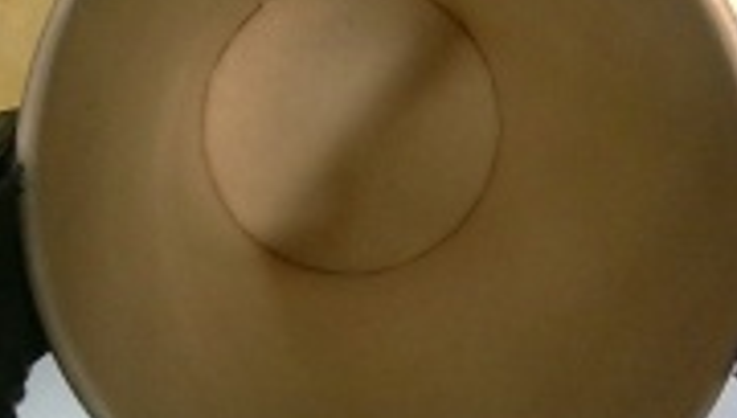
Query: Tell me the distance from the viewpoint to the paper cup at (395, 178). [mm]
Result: 163 mm.
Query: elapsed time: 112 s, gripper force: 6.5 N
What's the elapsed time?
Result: 112 s
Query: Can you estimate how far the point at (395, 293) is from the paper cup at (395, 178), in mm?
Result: 21 mm.
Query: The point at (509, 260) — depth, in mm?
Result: 140 mm.
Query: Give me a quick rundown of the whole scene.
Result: The view looks straight into a round, smooth, cup-like container that fills most of the frame. Its inside looks tan or beige in dim light, with a circular bottom partly in shadow. Only small bits of the background show at the edges, including something dark on the left.
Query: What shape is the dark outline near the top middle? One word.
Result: Circle
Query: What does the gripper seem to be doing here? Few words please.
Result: Looking into an open container
